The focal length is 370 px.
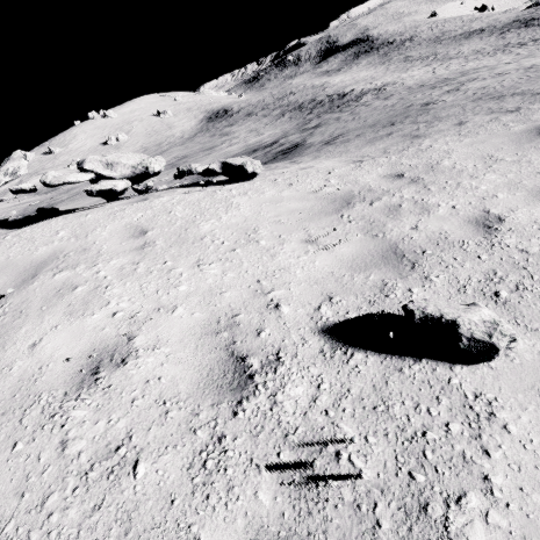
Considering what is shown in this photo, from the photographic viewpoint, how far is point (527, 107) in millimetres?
8529

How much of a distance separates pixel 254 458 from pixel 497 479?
133cm

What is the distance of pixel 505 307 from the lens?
309cm

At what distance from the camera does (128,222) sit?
5263mm

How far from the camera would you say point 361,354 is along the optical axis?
301cm

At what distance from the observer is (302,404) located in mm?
2719

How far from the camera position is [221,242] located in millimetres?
4712

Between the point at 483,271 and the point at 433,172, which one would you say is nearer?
the point at 483,271

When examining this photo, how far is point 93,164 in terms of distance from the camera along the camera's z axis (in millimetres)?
7090

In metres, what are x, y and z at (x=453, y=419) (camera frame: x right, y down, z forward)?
(1.12, 0.91, 2.37)

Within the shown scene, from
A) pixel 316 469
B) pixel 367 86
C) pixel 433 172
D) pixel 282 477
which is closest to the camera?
pixel 316 469

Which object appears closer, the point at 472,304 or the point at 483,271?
the point at 472,304

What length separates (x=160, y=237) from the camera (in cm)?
486

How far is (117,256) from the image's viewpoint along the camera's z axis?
4484mm

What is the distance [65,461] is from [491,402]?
271cm

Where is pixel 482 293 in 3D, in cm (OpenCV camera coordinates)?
(183, 19, 330)

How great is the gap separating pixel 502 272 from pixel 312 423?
7.48 feet

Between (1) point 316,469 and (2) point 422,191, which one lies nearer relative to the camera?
(1) point 316,469

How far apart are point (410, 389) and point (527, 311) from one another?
1211 millimetres

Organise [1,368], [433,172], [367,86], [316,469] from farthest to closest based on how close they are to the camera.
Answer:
[367,86]
[433,172]
[1,368]
[316,469]

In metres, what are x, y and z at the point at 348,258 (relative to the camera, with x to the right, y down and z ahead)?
(0.90, -0.15, 4.32)

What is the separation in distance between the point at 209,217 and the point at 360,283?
2.49 metres

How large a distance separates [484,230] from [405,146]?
4433 mm
